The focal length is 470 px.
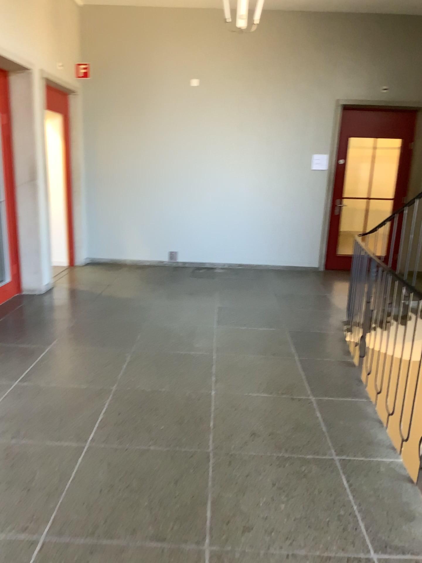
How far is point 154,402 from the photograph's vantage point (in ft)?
9.94

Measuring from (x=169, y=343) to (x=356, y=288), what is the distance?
1.60m

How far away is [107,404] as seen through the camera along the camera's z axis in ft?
9.76

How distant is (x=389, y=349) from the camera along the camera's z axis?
3145 millimetres

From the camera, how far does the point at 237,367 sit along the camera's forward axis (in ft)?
11.8

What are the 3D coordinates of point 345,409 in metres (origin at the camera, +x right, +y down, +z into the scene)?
(0.87, 0.87, 3.03)

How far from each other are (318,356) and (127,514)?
2217 mm

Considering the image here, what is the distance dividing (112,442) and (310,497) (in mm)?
1091

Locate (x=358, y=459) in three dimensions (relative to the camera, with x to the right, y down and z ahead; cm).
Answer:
(80, 99, 252)

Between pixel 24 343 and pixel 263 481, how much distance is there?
7.92 feet

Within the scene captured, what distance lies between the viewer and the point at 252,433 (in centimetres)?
273

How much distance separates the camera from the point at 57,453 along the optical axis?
2475 millimetres

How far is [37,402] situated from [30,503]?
0.93m

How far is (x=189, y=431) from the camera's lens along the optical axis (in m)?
2.73

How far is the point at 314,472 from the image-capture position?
240 cm

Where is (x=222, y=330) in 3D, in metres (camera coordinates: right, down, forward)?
(0.11, 0.51, 4.36)

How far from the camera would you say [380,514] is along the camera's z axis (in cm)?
213

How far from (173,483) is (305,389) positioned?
1.33 metres
